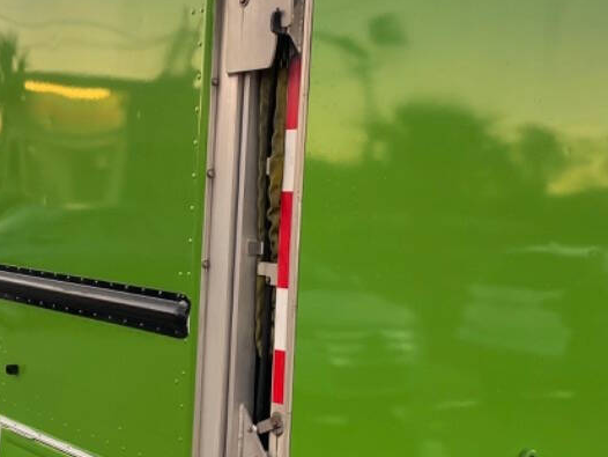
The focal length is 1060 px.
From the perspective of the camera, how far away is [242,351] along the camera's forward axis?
11.2 ft

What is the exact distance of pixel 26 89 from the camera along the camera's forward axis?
169 inches

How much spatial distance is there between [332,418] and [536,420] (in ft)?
3.31

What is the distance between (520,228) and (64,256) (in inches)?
67.5

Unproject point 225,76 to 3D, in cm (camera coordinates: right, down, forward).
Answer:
(-25, -49, 339)

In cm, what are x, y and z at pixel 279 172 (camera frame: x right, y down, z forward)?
(-8, -18, 345)

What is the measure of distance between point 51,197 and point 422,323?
1.55 m

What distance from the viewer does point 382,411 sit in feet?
11.7

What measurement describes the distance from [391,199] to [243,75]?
0.64m

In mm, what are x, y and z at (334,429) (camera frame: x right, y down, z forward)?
(93, 642, 3422)

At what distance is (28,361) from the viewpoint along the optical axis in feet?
14.0

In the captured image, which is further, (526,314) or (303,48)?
(526,314)

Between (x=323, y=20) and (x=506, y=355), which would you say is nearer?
(x=323, y=20)

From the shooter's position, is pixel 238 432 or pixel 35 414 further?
pixel 35 414

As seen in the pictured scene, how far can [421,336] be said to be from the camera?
3659 millimetres

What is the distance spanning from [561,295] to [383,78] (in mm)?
1185

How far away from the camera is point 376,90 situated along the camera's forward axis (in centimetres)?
348

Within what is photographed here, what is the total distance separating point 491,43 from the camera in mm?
3844

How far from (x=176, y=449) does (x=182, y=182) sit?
2.90 ft

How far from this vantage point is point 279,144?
344 centimetres

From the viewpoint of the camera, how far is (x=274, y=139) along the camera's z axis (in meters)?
3.45
